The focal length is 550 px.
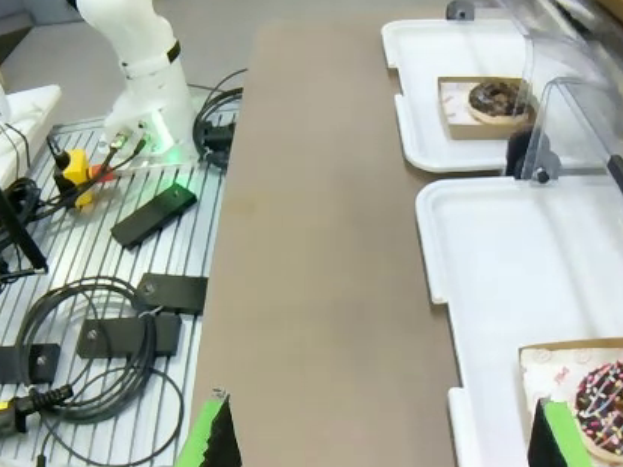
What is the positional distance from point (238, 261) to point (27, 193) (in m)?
0.567

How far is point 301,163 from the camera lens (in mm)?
739

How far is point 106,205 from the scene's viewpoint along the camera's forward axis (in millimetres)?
957

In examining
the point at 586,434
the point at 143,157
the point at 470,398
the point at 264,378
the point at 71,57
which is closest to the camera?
the point at 586,434

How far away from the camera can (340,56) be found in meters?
0.953

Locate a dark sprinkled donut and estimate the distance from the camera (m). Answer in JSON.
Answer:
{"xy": [619, 409], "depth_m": 0.394}

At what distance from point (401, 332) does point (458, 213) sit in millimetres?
174

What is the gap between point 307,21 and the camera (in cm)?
108.5

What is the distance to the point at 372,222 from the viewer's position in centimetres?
64.3

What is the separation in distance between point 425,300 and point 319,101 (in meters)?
0.416

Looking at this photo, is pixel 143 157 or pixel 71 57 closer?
pixel 143 157

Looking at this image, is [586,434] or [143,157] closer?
[586,434]

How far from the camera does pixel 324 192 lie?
0.693 metres

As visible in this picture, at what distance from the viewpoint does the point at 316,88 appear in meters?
0.881

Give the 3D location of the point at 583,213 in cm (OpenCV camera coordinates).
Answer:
(32.9, -2.8, 60.9)

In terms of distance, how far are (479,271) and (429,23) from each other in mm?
602

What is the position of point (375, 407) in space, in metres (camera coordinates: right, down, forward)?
(0.057, 0.157, 0.475)

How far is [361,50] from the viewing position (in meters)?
0.963
